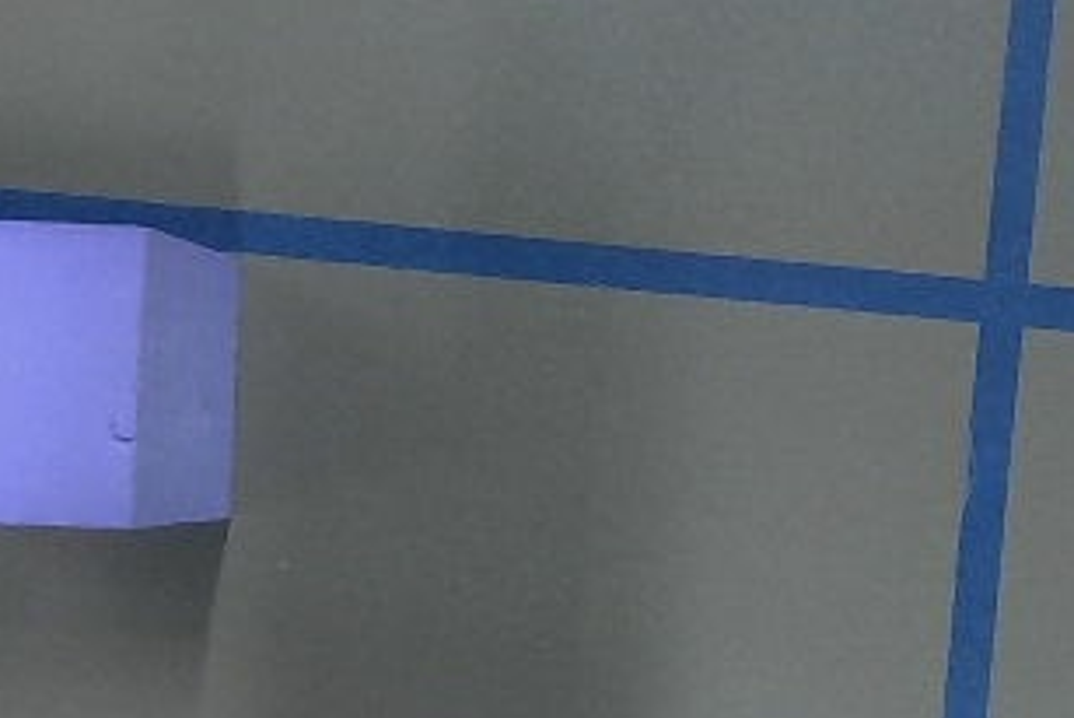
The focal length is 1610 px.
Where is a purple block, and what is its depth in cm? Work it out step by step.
Position in the image: (40, 373)
Edge pixels: (30, 524), (42, 227)
Apparent span = √((42 − 30)² + (524 − 227)²) = 297 px
Actual span ≈ 5.9 cm
Distance = focal length × actual span ÷ apparent span = 1610 × 5.9 ÷ 297 = 32.0 cm
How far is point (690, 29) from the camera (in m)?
0.381
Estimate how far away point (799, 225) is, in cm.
37.8
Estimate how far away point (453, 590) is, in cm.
37.6
